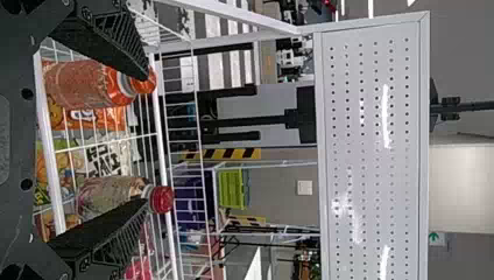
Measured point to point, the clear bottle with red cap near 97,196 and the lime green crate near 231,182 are 1672 mm apart.
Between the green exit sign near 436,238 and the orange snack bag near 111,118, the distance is 3382 mm.
